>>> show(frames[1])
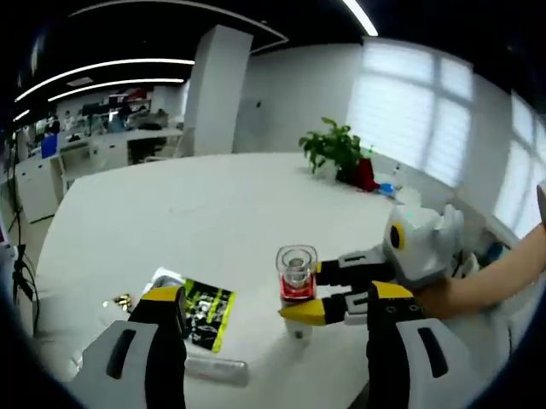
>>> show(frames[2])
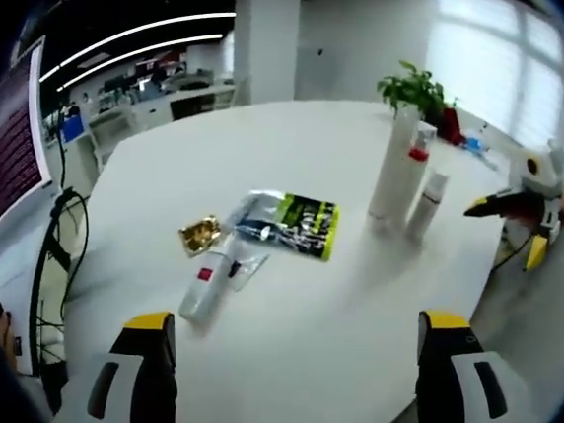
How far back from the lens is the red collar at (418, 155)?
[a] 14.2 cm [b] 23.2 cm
[b]
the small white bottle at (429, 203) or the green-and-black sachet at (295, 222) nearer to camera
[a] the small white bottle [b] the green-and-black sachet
[a]
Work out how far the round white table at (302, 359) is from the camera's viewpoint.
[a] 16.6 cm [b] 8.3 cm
[a]
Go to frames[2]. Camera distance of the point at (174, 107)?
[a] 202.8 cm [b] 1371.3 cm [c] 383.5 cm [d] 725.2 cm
[a]
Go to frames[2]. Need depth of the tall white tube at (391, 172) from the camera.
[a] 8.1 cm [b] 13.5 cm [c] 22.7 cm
[c]
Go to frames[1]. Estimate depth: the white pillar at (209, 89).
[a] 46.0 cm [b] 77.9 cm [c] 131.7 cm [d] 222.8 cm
[d]
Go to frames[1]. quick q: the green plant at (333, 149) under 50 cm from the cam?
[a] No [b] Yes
[a]
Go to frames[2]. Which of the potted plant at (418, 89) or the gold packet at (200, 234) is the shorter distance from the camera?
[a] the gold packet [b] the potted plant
[a]
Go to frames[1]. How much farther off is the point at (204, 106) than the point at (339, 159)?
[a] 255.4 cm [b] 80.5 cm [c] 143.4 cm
[c]
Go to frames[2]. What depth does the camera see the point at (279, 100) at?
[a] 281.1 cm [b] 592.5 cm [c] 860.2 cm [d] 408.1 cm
[a]
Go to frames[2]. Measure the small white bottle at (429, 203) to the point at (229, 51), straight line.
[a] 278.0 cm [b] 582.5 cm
[b]
